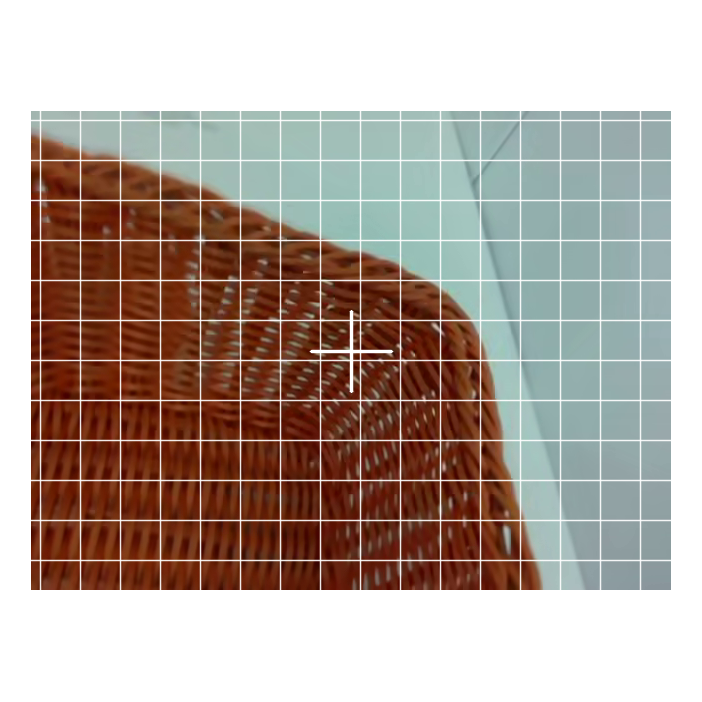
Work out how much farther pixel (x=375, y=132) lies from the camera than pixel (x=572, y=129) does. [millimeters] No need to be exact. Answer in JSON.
{"estimate_mm": 113}

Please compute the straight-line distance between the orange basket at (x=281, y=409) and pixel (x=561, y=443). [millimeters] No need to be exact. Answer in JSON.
{"estimate_mm": 172}

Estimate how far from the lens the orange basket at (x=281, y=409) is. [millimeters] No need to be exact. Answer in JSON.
{"estimate_mm": 297}

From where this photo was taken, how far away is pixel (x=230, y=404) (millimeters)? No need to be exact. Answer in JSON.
{"estimate_mm": 287}

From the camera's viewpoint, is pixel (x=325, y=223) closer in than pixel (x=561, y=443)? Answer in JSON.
{"estimate": false}

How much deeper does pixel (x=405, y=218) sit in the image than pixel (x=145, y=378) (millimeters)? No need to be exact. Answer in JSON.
{"estimate_mm": 213}

